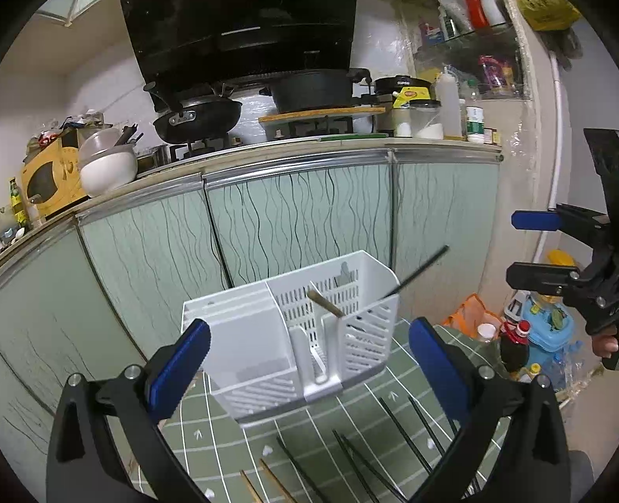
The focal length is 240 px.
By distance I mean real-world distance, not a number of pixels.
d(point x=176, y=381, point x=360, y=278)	29 centimeters
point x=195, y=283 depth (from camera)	60 centimeters
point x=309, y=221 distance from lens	58 centimeters
